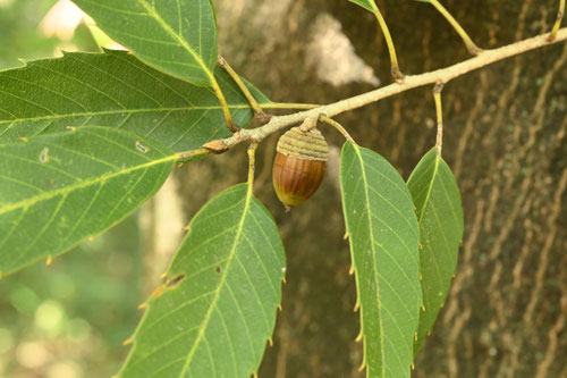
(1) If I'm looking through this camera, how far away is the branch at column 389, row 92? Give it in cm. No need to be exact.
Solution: Roughly 25 cm from the viewpoint.
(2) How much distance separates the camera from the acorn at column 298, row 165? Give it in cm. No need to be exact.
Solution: Estimated at 24 cm.
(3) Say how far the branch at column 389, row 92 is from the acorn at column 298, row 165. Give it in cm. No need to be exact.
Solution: About 4 cm apart.
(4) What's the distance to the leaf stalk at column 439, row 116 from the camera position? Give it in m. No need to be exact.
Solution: Maybe 0.25 m.
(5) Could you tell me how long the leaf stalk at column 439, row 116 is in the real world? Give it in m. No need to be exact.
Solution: I'd guess 0.02 m.
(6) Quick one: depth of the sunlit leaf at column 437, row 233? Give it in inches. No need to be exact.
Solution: Maybe 10 in.
